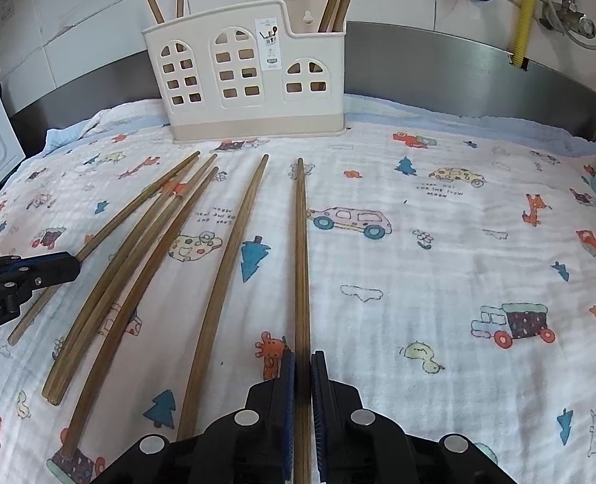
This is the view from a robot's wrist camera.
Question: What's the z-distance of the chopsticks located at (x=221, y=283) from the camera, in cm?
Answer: 16.1 centimeters.

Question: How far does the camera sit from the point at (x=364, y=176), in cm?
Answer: 23.2 centimeters.

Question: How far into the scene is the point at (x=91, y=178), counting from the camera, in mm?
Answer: 288 millimeters.

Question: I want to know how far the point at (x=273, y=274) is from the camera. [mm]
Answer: 166 millimeters.

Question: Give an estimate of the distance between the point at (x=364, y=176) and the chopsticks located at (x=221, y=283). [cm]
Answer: 13.9 centimeters.

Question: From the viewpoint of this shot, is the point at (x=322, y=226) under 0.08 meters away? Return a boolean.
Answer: False

